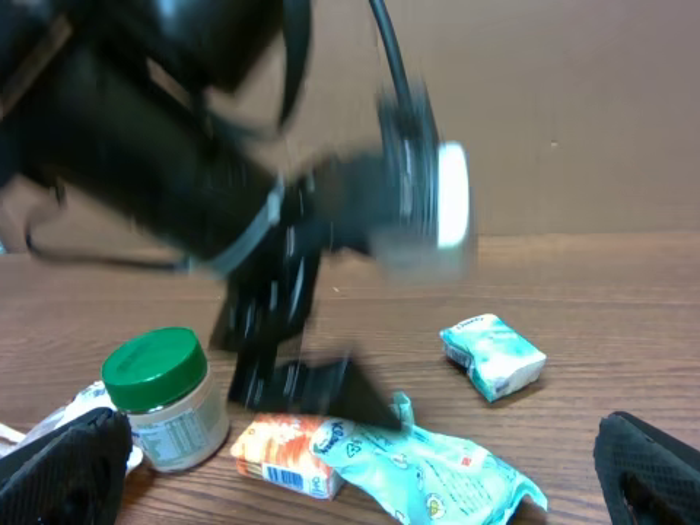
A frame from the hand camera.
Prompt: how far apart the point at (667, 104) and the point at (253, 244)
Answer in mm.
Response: 505mm.

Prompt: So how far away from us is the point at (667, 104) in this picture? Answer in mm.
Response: 486mm.

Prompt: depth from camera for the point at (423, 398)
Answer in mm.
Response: 366mm.

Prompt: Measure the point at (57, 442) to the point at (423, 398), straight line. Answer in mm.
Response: 319mm.

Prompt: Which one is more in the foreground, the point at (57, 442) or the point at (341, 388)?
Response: The point at (57, 442).

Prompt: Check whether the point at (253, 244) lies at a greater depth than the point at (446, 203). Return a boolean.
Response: True

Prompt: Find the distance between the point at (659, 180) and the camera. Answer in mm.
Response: 523mm.

